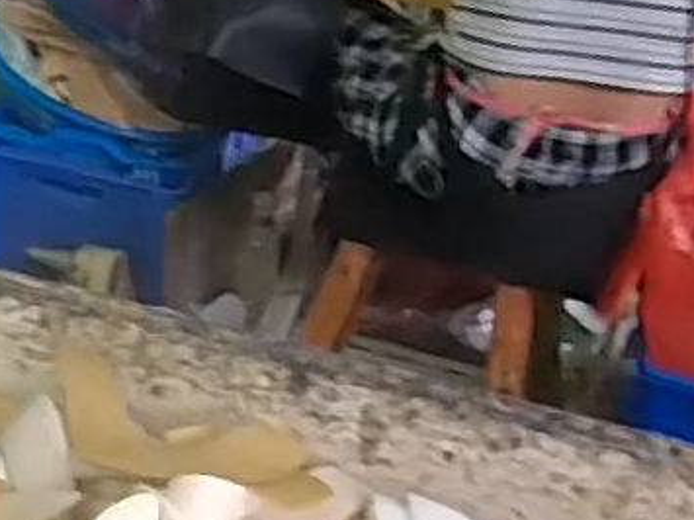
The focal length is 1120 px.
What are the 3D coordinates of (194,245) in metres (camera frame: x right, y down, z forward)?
(-0.251, -0.024, 1.825)

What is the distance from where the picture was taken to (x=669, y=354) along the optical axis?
4.571 ft

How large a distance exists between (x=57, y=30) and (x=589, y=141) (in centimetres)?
91.6

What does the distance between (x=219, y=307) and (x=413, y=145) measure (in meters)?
0.662

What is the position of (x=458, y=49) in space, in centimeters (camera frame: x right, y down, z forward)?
(13.1, -25.0, 135.6)

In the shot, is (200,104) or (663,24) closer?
(663,24)

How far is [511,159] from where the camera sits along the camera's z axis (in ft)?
4.457

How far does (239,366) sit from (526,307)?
0.873m

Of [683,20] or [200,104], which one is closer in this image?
[683,20]

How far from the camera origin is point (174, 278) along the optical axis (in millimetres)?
1839

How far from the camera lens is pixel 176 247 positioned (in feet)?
5.924

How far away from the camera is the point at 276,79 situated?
4.960ft

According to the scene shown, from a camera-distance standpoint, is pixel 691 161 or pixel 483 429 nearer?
pixel 483 429

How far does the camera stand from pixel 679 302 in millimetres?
1359

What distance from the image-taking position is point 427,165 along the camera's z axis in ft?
4.578

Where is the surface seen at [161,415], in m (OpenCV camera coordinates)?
(-0.109, 0.091, 0.654)

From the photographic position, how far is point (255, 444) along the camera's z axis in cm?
62.3

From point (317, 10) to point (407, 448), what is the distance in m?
1.075

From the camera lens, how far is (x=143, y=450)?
61.4cm

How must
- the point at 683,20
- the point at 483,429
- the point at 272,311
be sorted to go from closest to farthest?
the point at 483,429
the point at 683,20
the point at 272,311

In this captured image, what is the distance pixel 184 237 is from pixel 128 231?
0.123 metres

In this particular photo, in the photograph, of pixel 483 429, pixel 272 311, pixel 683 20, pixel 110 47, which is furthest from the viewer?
pixel 272 311

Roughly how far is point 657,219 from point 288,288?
31.28 inches
